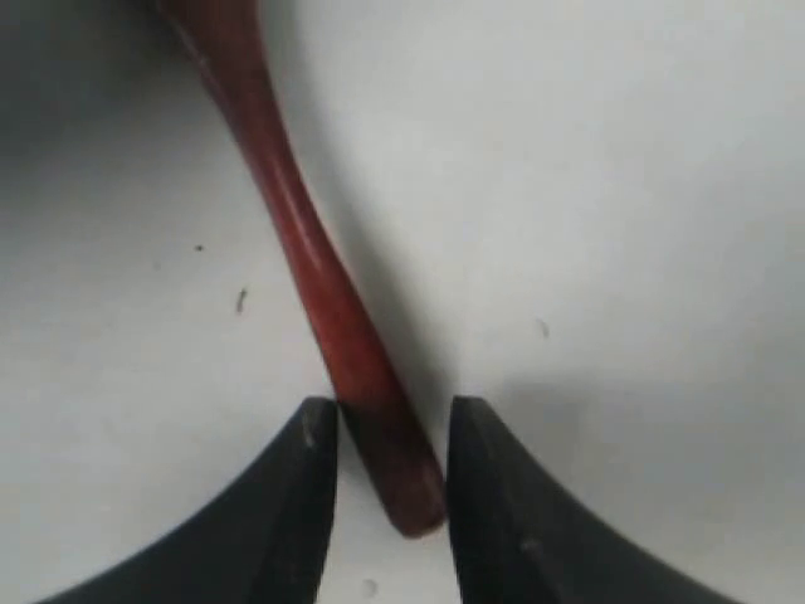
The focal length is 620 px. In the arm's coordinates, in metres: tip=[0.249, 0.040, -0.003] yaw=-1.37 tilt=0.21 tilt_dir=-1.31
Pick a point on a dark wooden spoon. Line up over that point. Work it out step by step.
Dark wooden spoon: at (219, 30)
Spot straight below the gripper: (389, 418)
Gap right in the picture: about -0.029 m
Gap up in the picture: about 0.073 m
Picture right, in the arm's axes = (cos(yaw), sin(yaw)) = (cos(-1.37), sin(-1.37)) = (0.199, -0.980)
Picture up, in the arm's axes = (-sin(yaw), cos(yaw)) = (0.980, 0.199)
Move = gap right * picture right + gap up * picture up = -0.029 * (0.199, -0.980) + 0.073 * (0.980, 0.199) = (0.066, 0.043) m
Goal = tip + move = (0.249, 0.040) + (0.066, 0.043) = (0.315, 0.083) m
Distance to move = sqrt(0.066^2 + 0.043^2) = 0.079 m
Lined up already (within 0.02 m)? 0.079 >= 0.02, so no
